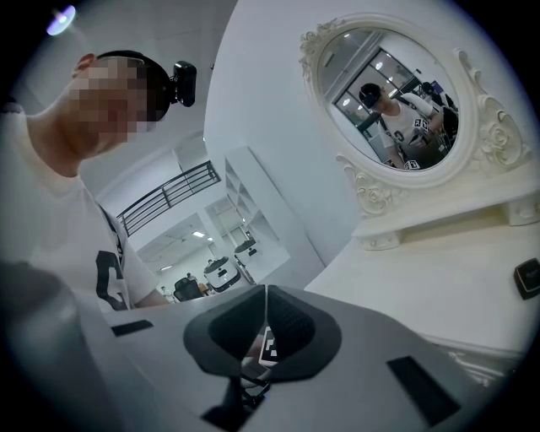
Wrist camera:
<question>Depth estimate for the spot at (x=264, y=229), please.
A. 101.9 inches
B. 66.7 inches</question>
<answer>B. 66.7 inches</answer>
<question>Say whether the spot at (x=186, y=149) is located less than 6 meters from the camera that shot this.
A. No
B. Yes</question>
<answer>B. Yes</answer>
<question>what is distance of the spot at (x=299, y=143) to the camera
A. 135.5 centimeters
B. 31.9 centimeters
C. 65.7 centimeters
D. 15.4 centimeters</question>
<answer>C. 65.7 centimeters</answer>
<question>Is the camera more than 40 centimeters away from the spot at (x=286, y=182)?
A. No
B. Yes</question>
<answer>B. Yes</answer>
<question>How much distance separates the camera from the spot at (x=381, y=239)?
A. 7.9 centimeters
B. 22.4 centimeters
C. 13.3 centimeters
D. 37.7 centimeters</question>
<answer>D. 37.7 centimeters</answer>
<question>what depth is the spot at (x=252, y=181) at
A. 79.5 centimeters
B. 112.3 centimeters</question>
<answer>B. 112.3 centimeters</answer>
